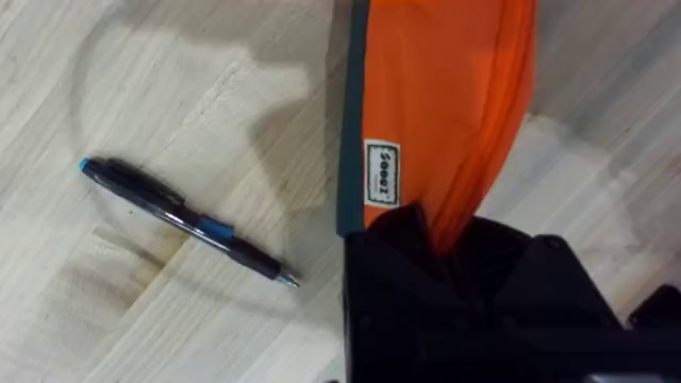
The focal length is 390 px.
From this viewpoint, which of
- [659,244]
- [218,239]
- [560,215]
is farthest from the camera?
[659,244]

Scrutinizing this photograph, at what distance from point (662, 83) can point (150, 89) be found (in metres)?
0.34

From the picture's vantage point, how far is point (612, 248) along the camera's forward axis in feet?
0.99

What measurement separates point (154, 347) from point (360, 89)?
21.4cm

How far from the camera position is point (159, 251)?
0.792 ft

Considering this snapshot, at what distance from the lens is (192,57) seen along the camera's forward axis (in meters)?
0.21

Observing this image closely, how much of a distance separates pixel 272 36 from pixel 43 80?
12.4 centimetres

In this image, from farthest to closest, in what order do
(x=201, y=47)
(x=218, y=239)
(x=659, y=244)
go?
(x=659, y=244)
(x=218, y=239)
(x=201, y=47)

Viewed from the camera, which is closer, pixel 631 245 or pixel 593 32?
pixel 593 32

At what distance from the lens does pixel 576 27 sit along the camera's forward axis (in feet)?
0.81

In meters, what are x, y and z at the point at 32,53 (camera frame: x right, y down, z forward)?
(-0.158, -0.074, 0.201)

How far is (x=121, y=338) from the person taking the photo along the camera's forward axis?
25.3 cm

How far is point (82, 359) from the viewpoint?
25.2cm

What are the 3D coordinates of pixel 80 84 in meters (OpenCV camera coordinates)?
(-0.139, -0.060, 0.209)

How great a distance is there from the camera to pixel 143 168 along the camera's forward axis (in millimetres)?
226

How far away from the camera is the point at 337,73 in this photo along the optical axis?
23.1 centimetres

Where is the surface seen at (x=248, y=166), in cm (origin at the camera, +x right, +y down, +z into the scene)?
(-5.4, -1.8, 23.7)

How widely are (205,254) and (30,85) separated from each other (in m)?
0.13

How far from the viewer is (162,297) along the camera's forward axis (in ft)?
0.82

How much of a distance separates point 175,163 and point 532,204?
243 millimetres

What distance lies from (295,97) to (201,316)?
156 mm

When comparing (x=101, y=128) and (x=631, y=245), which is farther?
(x=631, y=245)
